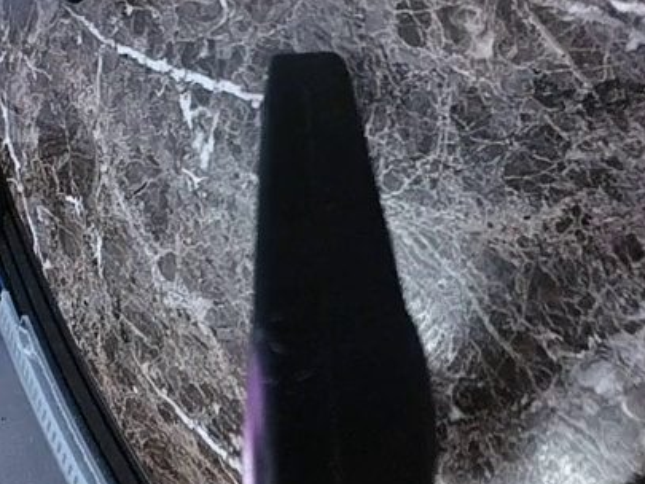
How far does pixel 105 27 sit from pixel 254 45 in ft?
0.492

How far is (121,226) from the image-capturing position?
306 mm

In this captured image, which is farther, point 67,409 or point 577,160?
point 67,409

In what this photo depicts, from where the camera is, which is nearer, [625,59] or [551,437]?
[625,59]

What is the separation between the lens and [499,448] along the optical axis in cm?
16.7

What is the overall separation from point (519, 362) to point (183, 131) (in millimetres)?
190

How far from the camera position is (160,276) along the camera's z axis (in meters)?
0.282

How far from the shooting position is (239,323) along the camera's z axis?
0.800 ft

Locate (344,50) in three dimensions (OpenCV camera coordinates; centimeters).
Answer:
(0.9, -7.2, 19.7)

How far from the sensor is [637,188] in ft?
0.447

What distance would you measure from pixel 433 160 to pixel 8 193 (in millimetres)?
423

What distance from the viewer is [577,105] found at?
0.146 metres

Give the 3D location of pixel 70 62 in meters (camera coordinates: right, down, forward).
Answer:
(-0.183, -0.128, 0.353)

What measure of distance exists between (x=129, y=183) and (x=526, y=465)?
0.814ft

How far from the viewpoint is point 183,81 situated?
0.263 m

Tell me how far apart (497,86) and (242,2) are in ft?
0.432

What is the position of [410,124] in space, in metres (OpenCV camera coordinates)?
(0.030, -0.040, 0.183)

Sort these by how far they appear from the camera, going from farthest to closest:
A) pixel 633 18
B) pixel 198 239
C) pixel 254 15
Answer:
pixel 198 239
pixel 254 15
pixel 633 18

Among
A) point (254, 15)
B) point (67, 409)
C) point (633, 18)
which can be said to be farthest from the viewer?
point (67, 409)

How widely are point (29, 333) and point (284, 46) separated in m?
0.344

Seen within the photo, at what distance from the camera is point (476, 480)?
0.564ft

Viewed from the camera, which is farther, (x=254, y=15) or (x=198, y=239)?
(x=198, y=239)

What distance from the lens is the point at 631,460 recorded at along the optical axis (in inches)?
5.46
